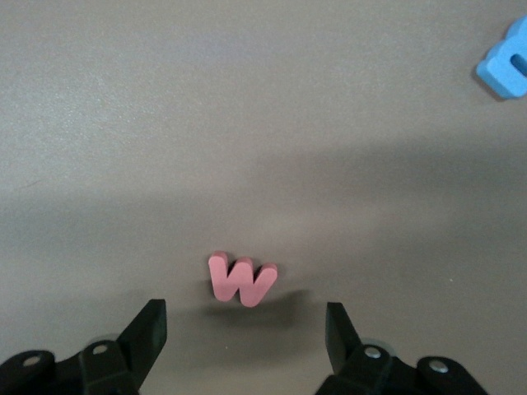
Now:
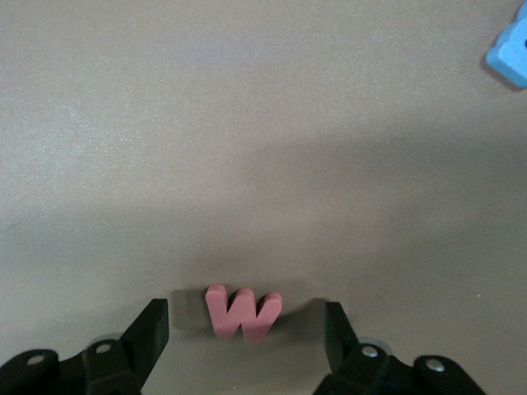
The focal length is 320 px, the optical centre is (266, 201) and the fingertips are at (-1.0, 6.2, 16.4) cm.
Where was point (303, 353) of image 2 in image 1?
[297, 328]
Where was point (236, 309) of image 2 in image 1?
[235, 275]
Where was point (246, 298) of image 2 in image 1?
[245, 266]
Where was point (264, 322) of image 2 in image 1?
[260, 287]
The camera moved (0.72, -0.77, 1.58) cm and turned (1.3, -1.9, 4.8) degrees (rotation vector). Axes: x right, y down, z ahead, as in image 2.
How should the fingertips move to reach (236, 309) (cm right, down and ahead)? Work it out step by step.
Same point in image 1: (235, 275)
Lens distortion: small
Corrected for the turn = (235, 275) rotated by (-1.3, 1.9, -4.8) degrees = (252, 284)
Parallax in y = 284 - 309 = -25 px
Pixels from centre = 284 - 201 = 83 px
Depth = (focal length * move down - pixels from centre * move ahead) / parallax = (320 * (-0.77) - 83 * 1.58) / (-25) = (-246.4 - 131.14) / (-25) = -377.54 / (-25) = 15.1 cm
Right of the camera = (x - centre x) * depth / focal length = (236 - 266) * 15.1 / 320 = -1.4 cm
Down from the camera = (y - centre y) * depth / focal length = (309 - 201) * 15.1 / 320 = 5.1 cm
Offset = (right, down, depth) - fingertips = (-1.4, 5.1, 15.1) - (-1.0, 6.2, 16.4) = (-0.4, -1.1, -1.3) cm
Between the fingers? maybe
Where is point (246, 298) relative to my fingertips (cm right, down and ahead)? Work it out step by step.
Same point in image 1: (245, 266)
Lens distortion: small
Corrected for the turn = (245, 266) rotated by (-1.3, 1.9, -4.8) degrees = (261, 275)
Parallax in y = 275 - 298 = -23 px
Pixels from centre = 275 - 201 = 74 px
Depth = (focal length * move down - pixels from centre * move ahead) / parallax = (320 * (-0.77) - 74 * 1.58) / (-23) = (-246.4 - 116.92) / (-23) = -363.32 / (-23) = 15.8 cm
Right of the camera = (x - centre x) * depth / focal length = (246 - 266) * 15.8 / 320 = -1.0 cm
Down from the camera = (y - centre y) * depth / focal length = (298 - 201) * 15.8 / 320 = 4.8 cm
Offset = (right, down, depth) - fingertips = (-1.0, 4.8, 15.8) - (-1.0, 6.2, 16.4) = (0.0, -1.4, -0.6) cm
Between the fingers? maybe
